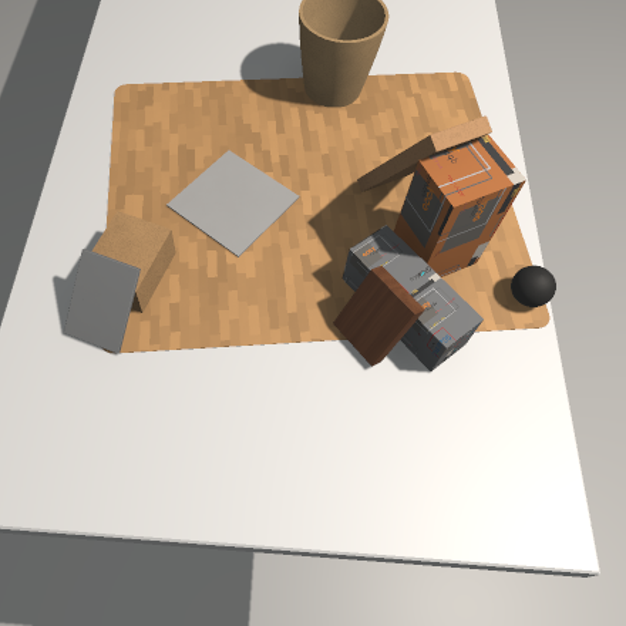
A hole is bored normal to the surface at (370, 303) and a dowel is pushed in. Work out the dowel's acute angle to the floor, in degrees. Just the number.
28

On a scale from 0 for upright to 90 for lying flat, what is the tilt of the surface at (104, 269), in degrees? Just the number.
47

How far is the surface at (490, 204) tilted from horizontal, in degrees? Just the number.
90

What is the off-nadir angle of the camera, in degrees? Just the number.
28

